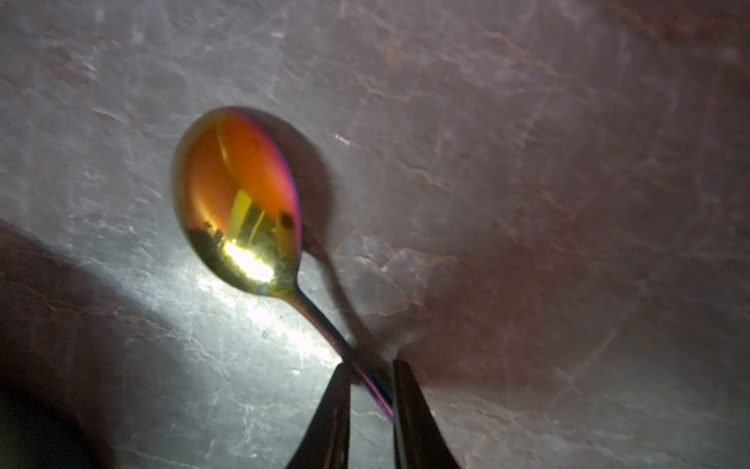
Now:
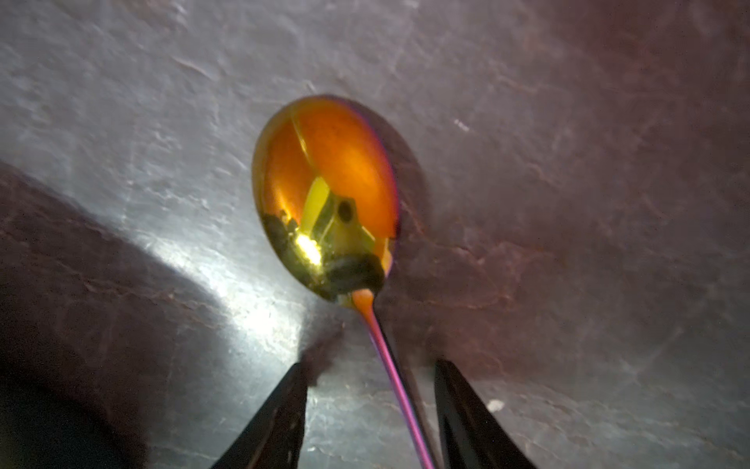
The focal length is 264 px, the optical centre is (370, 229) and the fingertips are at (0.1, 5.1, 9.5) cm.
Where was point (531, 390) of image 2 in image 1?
[461, 399]
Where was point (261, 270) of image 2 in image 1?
[184, 287]
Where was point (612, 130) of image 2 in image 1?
[494, 128]
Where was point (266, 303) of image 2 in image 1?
[194, 317]
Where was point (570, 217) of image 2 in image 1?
[467, 219]
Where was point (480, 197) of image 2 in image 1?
[373, 207]
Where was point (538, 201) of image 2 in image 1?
[431, 205]
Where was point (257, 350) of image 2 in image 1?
[193, 361]
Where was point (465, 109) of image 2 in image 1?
[343, 124]
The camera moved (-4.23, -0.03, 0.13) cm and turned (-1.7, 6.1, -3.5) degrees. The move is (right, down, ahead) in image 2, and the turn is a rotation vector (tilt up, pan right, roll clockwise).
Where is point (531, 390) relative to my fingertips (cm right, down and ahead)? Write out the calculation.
Same point in image 1: (461, 399)
Lens distortion: small
With the camera's turn undone = (461, 399) rotated by (1.7, -6.1, 3.5) degrees = (420, 388)
Shift in x = 420 - 531 = -111 px
Pixels from centre = 420 - 370 = 50 px
Depth = (focal length * move right - pixels from centre * move ahead) / shift = (264 * (-4.23) - 50 * 0.13) / (-111) = (-1116.72 - 6.5) / (-111) = -1123.22 / (-111) = 10.1 cm
Right of the camera: about 6.2 cm
Down from the camera: about 5.7 cm
From the fingertips = (right, down, depth) - fingertips = (6.2, 5.7, 10.1) - (0.1, 5.1, 9.5) = (6.1, 0.6, 0.6) cm
If I closed now, would that point be between the fingertips? no
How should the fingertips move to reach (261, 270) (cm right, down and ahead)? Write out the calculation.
Same point in image 1: (184, 287)
Lens distortion: small
With the camera's turn undone = (184, 287) rotated by (1.7, -6.1, 3.5) degrees = (136, 270)
Shift in x = 136 - 261 = -125 px
Pixels from centre = 136 - 370 = -234 px
Depth = (focal length * move right - pixels from centre * move ahead) / shift = (264 * (-4.23) - (-234) * 0.13) / (-125) = (-1116.72 - (-30.42)) / (-125) = -1086.3 / (-125) = 8.7 cm
Right of the camera = (x - centre x) * depth / focal length = (261 - 370) * 8.7 / 264 = -3.6 cm
Down from the camera = (y - centre y) * depth / focal length = (270 - 229) * 8.7 / 264 = 1.4 cm
From the fingertips = (right, down, depth) - fingertips = (-3.6, 1.4, 8.7) - (0.1, 5.1, 9.5) = (-3.7, -3.7, -0.8) cm
If I closed now, would that point be between the fingertips? no
